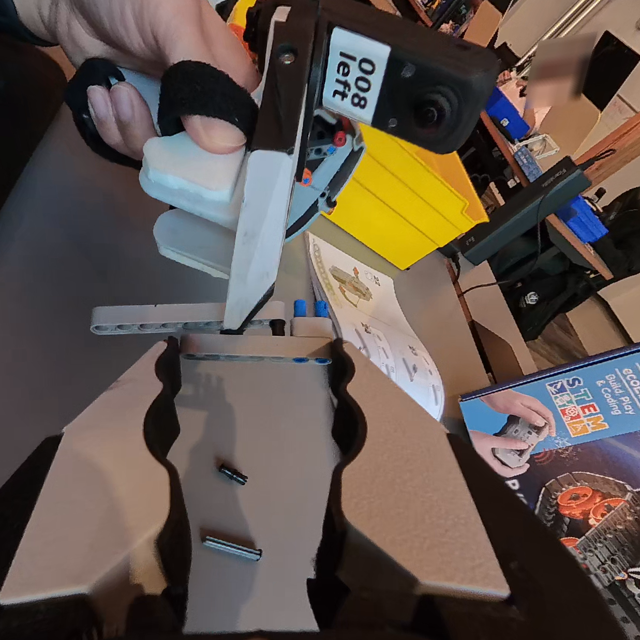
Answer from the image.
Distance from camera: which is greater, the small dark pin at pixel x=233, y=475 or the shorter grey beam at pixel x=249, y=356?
small dark pin

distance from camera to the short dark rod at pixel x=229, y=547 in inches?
7.0

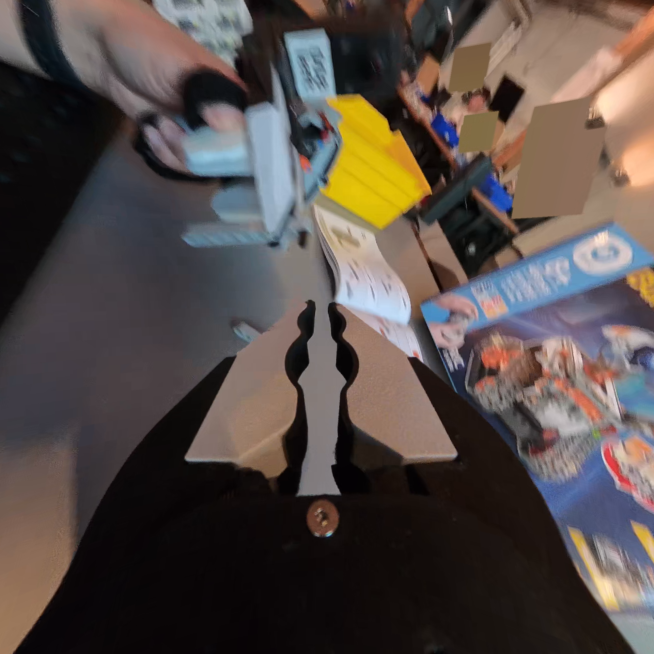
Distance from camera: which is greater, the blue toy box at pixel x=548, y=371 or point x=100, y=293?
blue toy box at pixel x=548, y=371

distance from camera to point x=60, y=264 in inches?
6.6

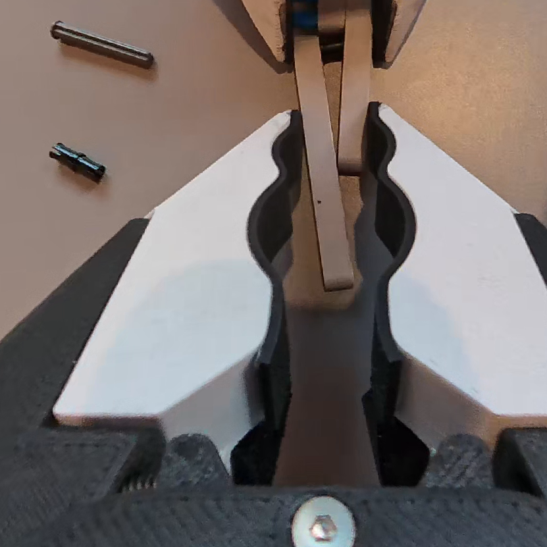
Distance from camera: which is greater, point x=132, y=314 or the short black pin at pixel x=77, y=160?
short black pin at pixel x=77, y=160

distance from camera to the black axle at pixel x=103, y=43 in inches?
6.1

